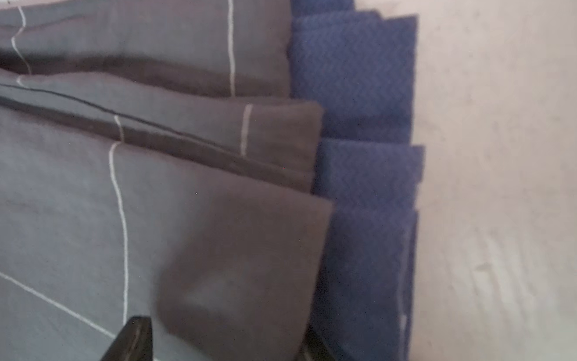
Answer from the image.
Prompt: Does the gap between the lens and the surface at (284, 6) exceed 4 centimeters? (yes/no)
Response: yes

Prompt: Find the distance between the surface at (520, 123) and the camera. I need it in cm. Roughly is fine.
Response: ~9 centimeters

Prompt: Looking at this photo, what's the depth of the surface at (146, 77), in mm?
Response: ~89 millimeters

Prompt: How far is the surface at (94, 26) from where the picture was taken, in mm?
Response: ~90 millimeters

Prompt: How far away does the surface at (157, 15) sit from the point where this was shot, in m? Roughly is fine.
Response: ~0.08 meters

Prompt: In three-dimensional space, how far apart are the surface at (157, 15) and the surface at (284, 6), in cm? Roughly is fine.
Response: ~4 centimeters

